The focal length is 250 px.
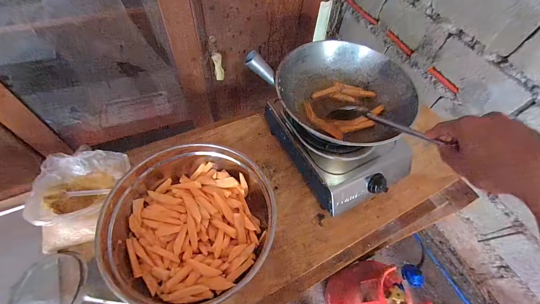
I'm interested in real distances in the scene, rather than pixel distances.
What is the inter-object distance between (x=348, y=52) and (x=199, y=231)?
0.61m

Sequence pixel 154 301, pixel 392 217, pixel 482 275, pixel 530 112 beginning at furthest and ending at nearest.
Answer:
pixel 482 275, pixel 530 112, pixel 392 217, pixel 154 301

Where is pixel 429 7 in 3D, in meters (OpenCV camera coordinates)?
(0.769, -0.698, 1.192)

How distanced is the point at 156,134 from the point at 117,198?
0.60 metres

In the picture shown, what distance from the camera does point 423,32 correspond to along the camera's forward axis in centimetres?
125.1

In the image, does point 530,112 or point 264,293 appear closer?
point 264,293

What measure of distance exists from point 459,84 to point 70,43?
160.9cm

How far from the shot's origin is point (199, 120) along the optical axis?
1053 millimetres

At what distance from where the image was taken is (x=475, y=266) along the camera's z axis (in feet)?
4.84

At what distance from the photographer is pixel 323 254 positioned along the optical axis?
59.9 cm

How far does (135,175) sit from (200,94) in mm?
519

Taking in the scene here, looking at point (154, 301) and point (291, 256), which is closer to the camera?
point (154, 301)

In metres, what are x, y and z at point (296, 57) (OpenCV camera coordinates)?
(0.075, -0.261, 0.685)

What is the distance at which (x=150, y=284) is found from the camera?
45.0 centimetres

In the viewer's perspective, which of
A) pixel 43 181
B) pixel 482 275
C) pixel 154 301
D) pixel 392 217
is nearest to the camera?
pixel 154 301

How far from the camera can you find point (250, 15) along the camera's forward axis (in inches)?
31.20

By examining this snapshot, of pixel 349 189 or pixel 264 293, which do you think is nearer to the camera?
pixel 264 293

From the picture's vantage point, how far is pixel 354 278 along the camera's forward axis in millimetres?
1073

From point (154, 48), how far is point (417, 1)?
4.145ft

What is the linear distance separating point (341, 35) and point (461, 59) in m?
0.85

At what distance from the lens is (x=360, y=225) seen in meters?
0.64

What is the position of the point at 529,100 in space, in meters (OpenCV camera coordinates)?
(1.014, -0.200, 0.966)

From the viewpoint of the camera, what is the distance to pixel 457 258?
155.5 centimetres
